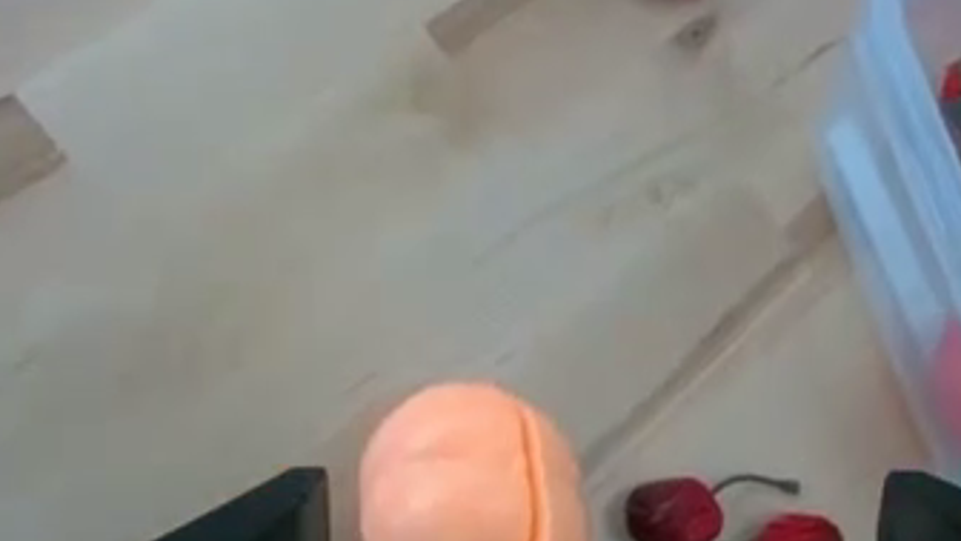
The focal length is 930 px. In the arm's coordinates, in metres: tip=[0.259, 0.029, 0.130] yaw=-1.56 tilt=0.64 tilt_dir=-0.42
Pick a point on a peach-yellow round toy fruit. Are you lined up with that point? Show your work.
Peach-yellow round toy fruit: at (470, 476)
Going straight down, the gripper lands at: (454, 529)
Error right in the image ≈ 0.003 m
Error up in the image ≈ 0.011 m
Image right, in the arm's axes = (cos(yaw), sin(yaw)) = (cos(-1.56), sin(-1.56)) = (0.011, -1.000)
Image up, in the arm's axes = (-sin(yaw), cos(yaw)) = (1.000, 0.011)
Move = error right · image right + error up · image up = 0.003 · (0.011, -1.000) + 0.011 · (1.000, 0.011) = (0.011, -0.003) m
Target = tip + move = (0.259, 0.029) + (0.011, -0.003) = (0.270, 0.026) m
Length of the move = √(0.011² + (-0.003)²) = 0.011 m
Lined up (within 0.02 m)? 0.011 < 0.02, so yes
